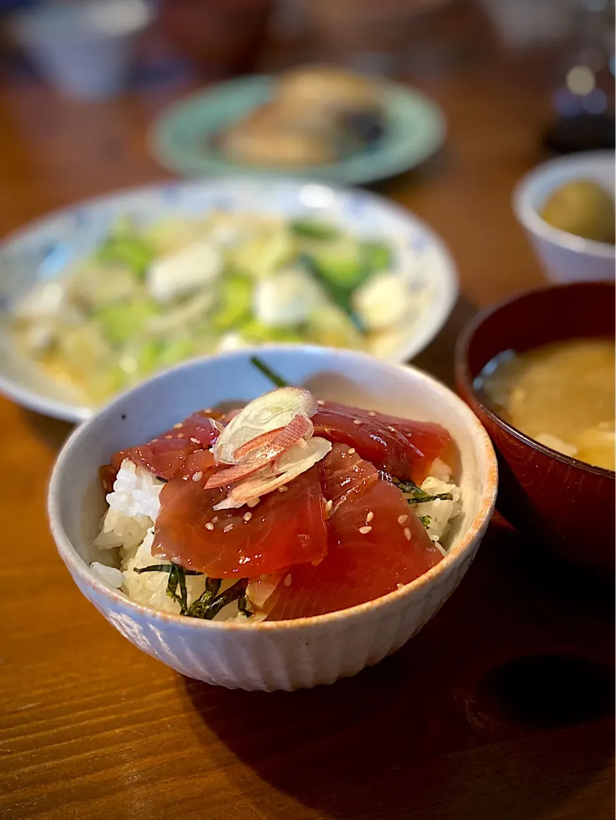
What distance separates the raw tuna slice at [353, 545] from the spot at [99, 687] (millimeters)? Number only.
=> 93
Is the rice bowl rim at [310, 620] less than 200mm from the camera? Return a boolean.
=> false
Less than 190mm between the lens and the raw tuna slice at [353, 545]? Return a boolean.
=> false
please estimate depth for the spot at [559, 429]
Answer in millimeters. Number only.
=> 350
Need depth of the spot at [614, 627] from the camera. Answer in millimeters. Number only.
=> 328
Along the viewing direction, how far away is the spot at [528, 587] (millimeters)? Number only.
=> 342
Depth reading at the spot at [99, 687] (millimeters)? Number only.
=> 319
